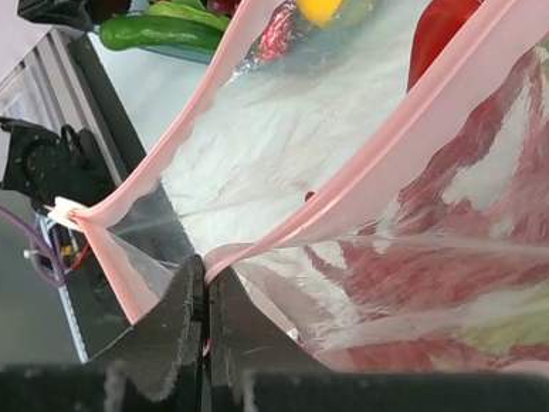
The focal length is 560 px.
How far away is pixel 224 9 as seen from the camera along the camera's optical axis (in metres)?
0.49

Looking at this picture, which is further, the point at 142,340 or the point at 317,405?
the point at 142,340

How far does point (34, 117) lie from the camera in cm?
72.1

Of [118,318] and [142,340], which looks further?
[118,318]

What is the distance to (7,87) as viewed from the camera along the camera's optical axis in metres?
0.78

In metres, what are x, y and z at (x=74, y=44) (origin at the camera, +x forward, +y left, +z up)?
(0.745, 0.278, 0.225)

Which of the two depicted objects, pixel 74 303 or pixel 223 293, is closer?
pixel 223 293

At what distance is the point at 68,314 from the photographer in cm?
58.6

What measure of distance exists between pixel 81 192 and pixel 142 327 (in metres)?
0.51

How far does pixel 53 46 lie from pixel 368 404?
32.25 inches

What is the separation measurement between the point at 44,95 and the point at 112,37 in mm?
250

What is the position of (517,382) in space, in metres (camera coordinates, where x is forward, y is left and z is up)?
(0.037, -0.015, -0.011)

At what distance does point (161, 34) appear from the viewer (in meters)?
0.53

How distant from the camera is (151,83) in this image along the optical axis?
25.13 inches

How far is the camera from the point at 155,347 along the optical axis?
0.09 m

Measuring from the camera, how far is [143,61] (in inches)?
25.82

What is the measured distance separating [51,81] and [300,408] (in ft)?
2.56
